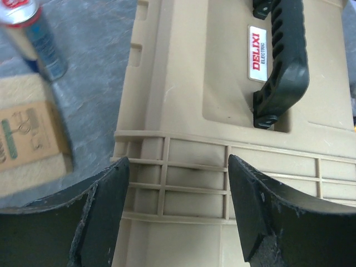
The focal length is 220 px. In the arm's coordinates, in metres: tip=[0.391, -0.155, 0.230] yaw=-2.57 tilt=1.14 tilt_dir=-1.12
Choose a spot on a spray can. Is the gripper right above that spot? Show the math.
Spray can: at (33, 39)
Going straight down, the gripper lands at: (178, 162)
Gap right in the image ~ -0.147 m
Gap up in the image ~ 0.153 m
Image right, in the arm's axes = (cos(yaw), sin(yaw)) = (cos(-2.57), sin(-2.57)) = (-0.841, -0.541)
Image up, in the arm's axes = (-sin(yaw), cos(yaw)) = (0.541, -0.841)
Move = gap right * image right + gap up * image up = -0.147 * (-0.841, -0.541) + 0.153 * (0.541, -0.841) = (0.206, -0.049) m
New position = tip + move = (0.391, -0.155) + (0.206, -0.049) = (0.597, -0.204) m
Distance to move = sqrt(0.206**2 + (-0.049)**2) = 0.212 m
Lined up (within 0.02 m)? 0.212 >= 0.02, so no
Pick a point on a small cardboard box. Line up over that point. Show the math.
Small cardboard box: at (28, 139)
Going straight down, the gripper lands at: (178, 162)
Gap right in the image ~ -0.156 m
Gap up in the image ~ 0.044 m
Image right, in the arm's axes = (cos(yaw), sin(yaw)) = (cos(-2.57), sin(-2.57)) = (-0.841, -0.541)
Image up, in the arm's axes = (-sin(yaw), cos(yaw)) = (0.541, -0.841)
Move = gap right * image right + gap up * image up = -0.156 * (-0.841, -0.541) + 0.044 * (0.541, -0.841) = (0.155, 0.047) m
New position = tip + move = (0.391, -0.155) + (0.155, 0.047) = (0.546, -0.108) m
Distance to move = sqrt(0.155**2 + 0.047**2) = 0.162 m
Lined up already (within 0.02 m)? 0.162 >= 0.02, so no
